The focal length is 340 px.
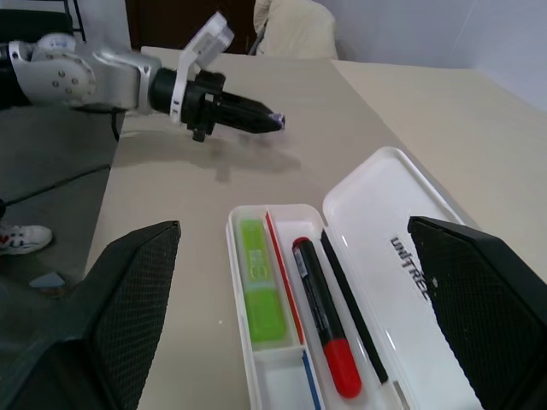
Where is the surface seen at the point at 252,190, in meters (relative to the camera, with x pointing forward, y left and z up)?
(0.367, 0.017, 0.016)

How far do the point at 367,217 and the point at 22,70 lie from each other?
0.339m

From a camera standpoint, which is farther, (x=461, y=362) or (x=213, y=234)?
(x=213, y=234)

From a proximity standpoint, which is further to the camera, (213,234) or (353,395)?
(213,234)

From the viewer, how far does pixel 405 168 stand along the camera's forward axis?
0.262 metres

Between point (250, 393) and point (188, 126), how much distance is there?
0.265 metres

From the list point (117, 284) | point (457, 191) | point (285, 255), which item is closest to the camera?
point (117, 284)

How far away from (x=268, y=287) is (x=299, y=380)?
0.070m

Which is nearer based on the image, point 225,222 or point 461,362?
point 461,362

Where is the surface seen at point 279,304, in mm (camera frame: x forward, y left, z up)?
(256, -9, -76)

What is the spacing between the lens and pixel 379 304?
24.5 cm

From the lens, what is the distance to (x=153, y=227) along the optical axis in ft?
0.292

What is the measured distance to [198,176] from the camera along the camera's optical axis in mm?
375

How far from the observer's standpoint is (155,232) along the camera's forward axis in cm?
8.5

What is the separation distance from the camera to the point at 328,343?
0.759 ft

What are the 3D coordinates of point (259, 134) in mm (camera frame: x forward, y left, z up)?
(450, 12, 94)

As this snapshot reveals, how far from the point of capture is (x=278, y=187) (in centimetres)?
37.5

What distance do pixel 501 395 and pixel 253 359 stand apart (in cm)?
18.4

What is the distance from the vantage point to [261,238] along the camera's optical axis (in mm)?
295

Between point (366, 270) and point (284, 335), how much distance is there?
81 mm

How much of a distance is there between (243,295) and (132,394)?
0.186 m

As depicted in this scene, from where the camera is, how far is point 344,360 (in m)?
0.221

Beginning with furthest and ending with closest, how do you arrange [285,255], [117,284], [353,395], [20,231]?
1. [20,231]
2. [285,255]
3. [353,395]
4. [117,284]
